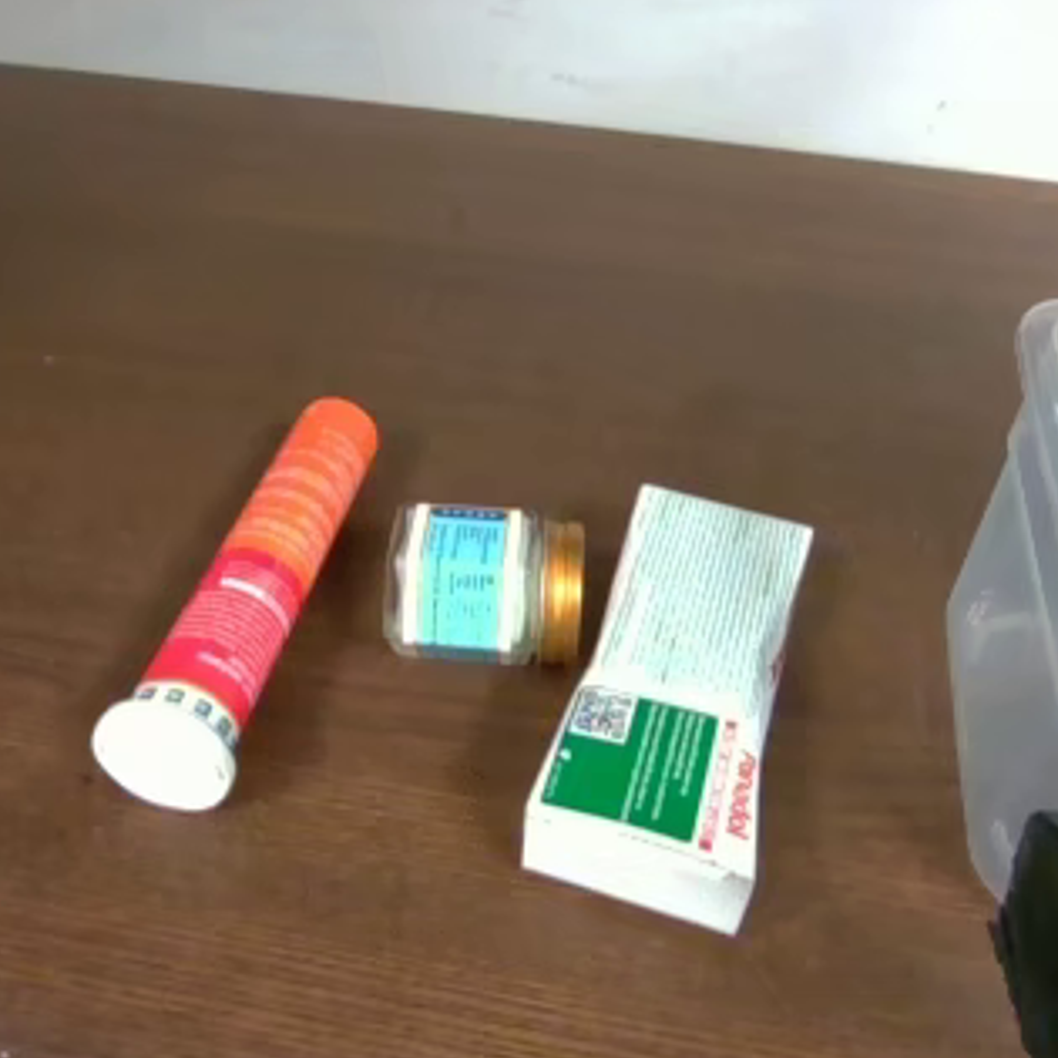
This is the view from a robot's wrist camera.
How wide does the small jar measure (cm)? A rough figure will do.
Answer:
Roughly 5 centimetres.
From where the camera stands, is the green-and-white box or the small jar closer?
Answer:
The closer one is the green-and-white box.
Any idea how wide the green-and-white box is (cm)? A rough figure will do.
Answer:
Something like 4 centimetres.
